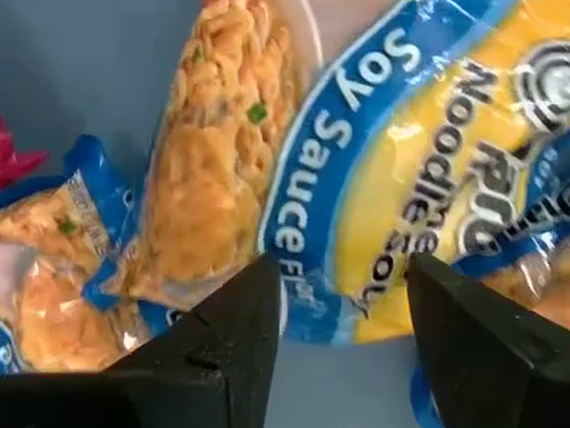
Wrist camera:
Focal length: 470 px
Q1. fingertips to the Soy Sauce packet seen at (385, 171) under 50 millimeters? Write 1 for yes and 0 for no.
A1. 1

